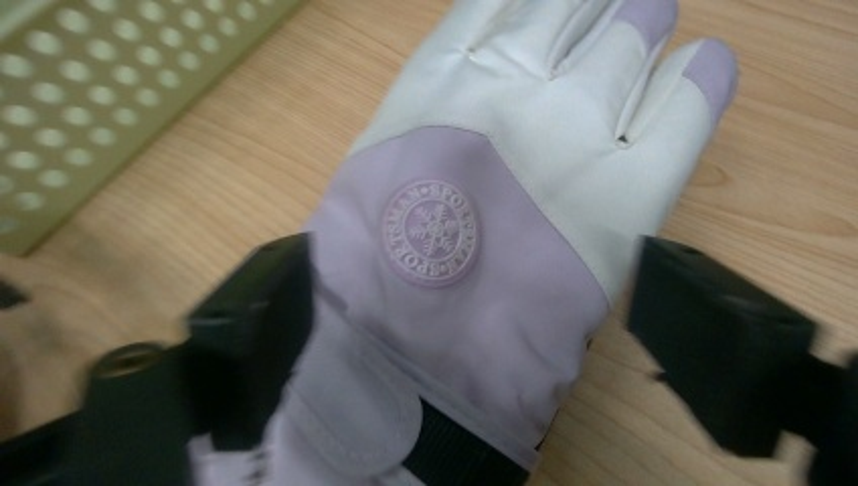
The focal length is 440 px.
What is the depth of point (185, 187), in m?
0.23
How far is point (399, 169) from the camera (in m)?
0.13
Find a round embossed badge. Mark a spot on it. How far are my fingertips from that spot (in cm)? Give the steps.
Where the fingertips would meet: pixel (463, 268), depth: about 11.2 cm
Round embossed badge: pixel (432, 233), depth: about 11.9 cm
Forward = object depth - fingertip depth = 11.9 - 11.2 = 0.7 cm
Right of the fingertips: about -0.8 cm
Down from the fingertips: about -0.9 cm
Straight-line distance = sqrt(forward^2 + right^2 + down^2) = sqrt(0.7^2 + (-0.8)^2 + (-0.9)^2) = 1.4 cm
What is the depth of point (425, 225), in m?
0.12
